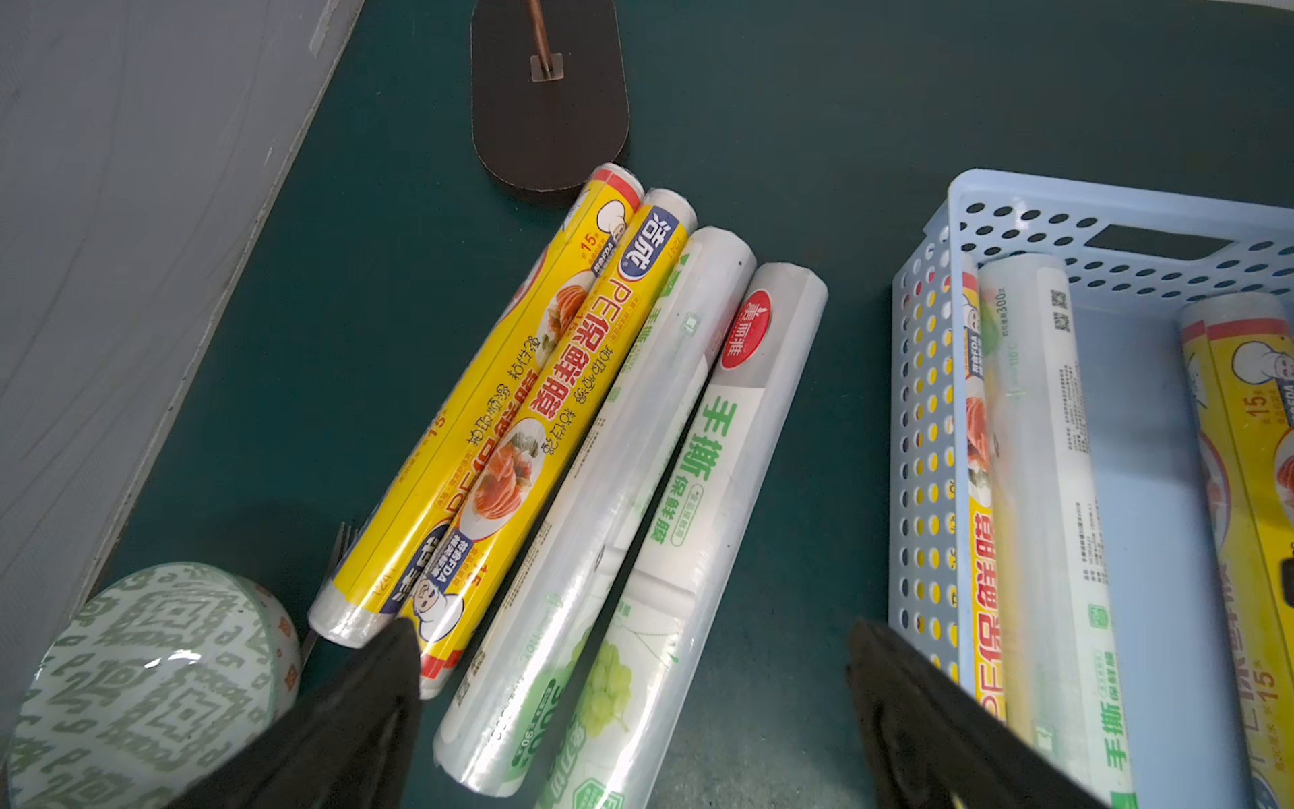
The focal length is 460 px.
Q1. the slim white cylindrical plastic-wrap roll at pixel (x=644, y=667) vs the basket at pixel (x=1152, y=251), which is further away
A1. The basket

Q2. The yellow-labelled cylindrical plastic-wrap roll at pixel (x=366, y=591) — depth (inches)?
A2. 9.3 in

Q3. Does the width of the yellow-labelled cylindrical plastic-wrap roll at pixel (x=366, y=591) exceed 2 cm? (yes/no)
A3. Yes

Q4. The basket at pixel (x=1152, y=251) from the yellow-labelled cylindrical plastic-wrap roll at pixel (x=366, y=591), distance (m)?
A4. 0.472 m

